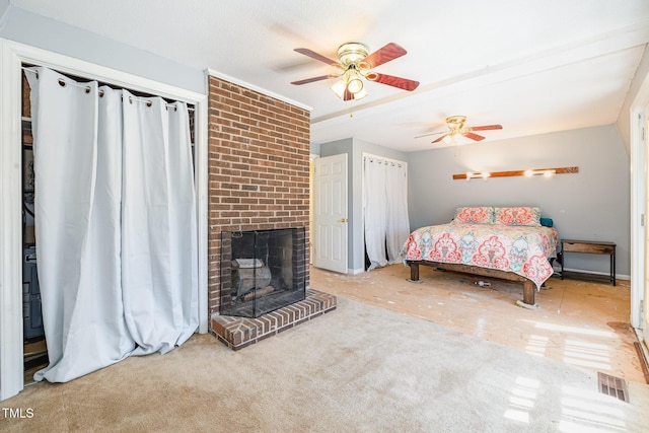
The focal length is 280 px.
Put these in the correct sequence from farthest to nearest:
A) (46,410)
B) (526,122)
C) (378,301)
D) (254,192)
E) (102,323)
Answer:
1. (526,122)
2. (378,301)
3. (254,192)
4. (102,323)
5. (46,410)

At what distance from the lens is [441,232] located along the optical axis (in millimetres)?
4008

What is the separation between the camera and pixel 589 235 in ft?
14.6

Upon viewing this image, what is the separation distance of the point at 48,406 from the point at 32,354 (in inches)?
26.6

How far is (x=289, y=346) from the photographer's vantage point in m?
2.28

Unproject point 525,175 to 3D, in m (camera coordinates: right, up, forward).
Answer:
(3.49, 0.70, 4.94)

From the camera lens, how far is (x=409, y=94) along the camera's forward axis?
305 centimetres

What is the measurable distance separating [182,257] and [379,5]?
236cm

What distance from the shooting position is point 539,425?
4.79 feet

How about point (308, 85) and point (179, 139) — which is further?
point (308, 85)

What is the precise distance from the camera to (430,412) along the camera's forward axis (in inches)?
61.0

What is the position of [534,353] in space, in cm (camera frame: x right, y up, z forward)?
(161, -105, 218)

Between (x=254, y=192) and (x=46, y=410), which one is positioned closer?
(x=46, y=410)

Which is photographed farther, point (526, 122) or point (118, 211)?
point (526, 122)

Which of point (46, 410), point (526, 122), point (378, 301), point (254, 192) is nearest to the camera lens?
point (46, 410)

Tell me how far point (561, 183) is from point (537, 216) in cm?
69

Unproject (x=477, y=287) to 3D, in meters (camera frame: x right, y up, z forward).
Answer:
(2.11, -0.98, 3.93)

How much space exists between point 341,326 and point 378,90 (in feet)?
7.89

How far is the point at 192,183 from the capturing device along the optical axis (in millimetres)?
2408

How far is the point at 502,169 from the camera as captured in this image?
5168 millimetres

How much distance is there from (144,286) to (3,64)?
161 centimetres

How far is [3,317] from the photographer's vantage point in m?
1.66

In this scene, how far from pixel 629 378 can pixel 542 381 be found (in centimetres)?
60
